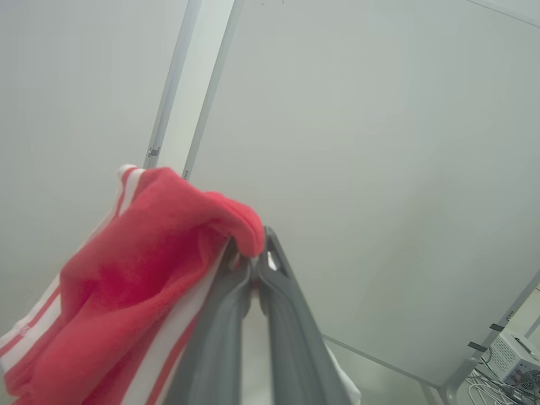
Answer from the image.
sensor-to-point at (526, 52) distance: 0.655 m.
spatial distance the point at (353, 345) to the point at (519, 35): 0.915 m.
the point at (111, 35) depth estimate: 0.644 m.
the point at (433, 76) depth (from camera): 0.743 m.
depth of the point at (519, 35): 0.652 m.
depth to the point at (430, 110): 0.764 m.
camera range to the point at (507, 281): 0.732 m.
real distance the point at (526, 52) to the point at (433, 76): 0.201 m.
